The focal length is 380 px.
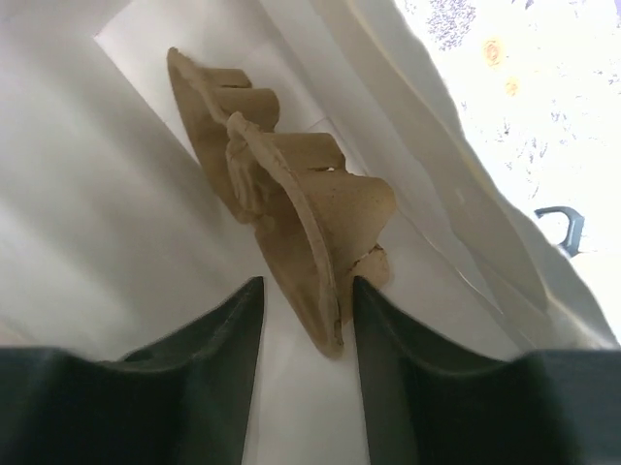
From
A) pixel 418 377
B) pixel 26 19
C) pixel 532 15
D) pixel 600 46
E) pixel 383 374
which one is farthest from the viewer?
pixel 600 46

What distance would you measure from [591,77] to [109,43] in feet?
1.640

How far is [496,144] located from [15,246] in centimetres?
44.4

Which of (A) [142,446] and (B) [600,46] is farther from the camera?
(B) [600,46]

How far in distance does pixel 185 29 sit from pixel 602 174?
0.487 meters

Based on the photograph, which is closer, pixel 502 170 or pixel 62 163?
pixel 62 163

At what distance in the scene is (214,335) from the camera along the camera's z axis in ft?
0.288

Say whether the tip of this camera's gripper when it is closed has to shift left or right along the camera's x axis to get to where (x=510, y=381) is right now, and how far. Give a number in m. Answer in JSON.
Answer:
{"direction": "right", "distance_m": 0.021}

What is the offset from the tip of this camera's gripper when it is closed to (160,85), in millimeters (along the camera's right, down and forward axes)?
(-115, -136, 144)

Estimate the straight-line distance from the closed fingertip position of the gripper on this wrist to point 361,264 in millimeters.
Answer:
25

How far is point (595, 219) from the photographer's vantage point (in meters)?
0.462

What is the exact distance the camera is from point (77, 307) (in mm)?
291

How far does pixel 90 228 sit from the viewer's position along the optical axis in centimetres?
28.8

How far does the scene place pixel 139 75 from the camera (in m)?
0.287

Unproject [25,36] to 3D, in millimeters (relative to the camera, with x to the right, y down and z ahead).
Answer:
(-198, -140, 263)

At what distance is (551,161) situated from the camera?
1.407ft

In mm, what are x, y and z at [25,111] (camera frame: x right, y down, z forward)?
(-202, -89, 267)

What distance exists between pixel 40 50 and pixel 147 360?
0.974ft

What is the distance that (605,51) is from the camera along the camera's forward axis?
43.8cm

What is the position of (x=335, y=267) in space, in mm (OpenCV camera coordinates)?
(9, 12, 144)

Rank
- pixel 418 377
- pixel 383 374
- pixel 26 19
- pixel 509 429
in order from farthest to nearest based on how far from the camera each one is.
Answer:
pixel 26 19, pixel 383 374, pixel 418 377, pixel 509 429

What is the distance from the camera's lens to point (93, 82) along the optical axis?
27.9 centimetres

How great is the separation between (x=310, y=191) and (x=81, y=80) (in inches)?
9.37

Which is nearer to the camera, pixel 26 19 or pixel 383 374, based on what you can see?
pixel 383 374

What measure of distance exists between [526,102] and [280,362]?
37.4 centimetres

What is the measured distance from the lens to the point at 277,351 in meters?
0.347

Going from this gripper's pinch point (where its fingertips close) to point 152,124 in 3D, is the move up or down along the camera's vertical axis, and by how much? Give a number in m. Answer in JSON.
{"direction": "up", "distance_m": 0.106}
